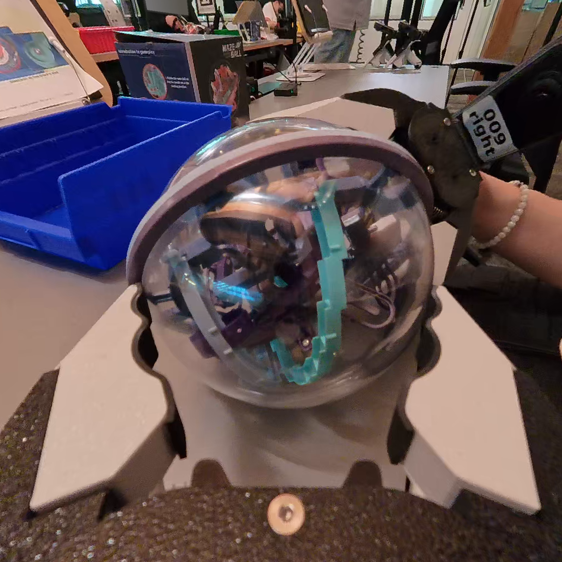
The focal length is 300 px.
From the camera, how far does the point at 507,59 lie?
4.10m

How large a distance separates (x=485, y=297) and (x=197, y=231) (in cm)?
38.2

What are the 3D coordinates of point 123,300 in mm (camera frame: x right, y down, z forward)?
(-59, 8, 115)

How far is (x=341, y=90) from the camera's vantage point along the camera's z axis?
44.75 inches

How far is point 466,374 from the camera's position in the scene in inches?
3.10

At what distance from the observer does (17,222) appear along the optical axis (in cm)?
31.3

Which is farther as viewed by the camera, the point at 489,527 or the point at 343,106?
the point at 343,106

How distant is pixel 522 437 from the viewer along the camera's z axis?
0.203 feet

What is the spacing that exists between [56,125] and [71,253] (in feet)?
0.83

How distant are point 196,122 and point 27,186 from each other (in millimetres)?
241

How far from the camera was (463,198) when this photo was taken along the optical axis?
0.717ft

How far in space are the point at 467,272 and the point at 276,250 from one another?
385mm

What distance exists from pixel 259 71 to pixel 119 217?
443.7 cm

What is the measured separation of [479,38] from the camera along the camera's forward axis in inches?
136.56

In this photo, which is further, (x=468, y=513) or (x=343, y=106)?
(x=343, y=106)

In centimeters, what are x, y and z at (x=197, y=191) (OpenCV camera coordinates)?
(-3.2, -3.3, 11.8)

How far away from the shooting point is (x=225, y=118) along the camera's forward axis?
0.44 metres

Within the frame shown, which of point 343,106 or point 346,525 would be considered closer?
point 346,525

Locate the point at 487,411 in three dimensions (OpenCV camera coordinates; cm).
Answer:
(5.0, 3.2, 6.8)

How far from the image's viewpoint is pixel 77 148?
46.7 centimetres

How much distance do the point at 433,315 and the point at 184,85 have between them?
2.074 ft
